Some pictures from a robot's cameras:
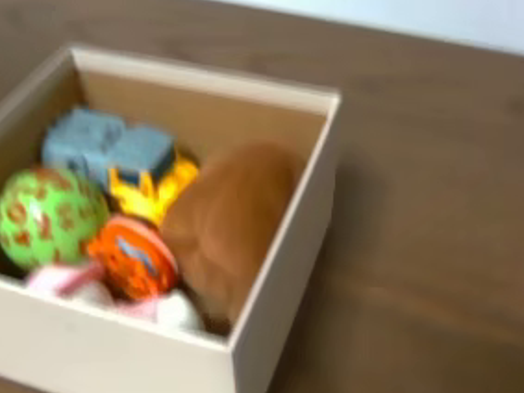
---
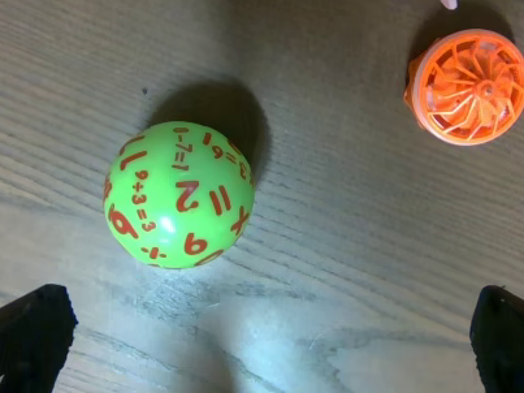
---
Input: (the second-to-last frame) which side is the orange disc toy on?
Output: Left
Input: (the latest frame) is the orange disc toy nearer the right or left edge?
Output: Right
